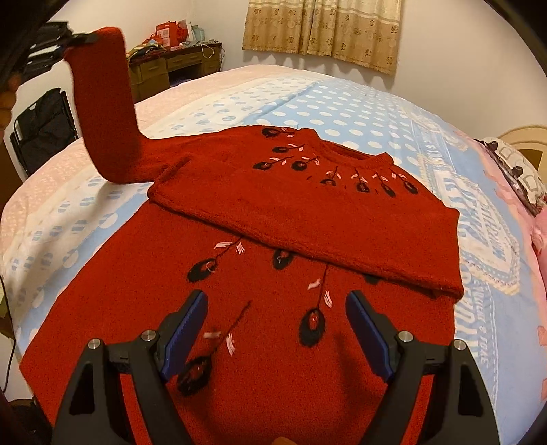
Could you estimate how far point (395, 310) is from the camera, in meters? 0.147 meters
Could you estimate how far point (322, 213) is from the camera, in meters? 0.219 meters
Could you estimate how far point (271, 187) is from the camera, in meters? 0.243 meters
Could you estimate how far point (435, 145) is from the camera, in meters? 0.427 meters
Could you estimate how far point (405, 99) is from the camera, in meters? 1.367 meters
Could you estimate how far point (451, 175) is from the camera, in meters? 0.331 meters
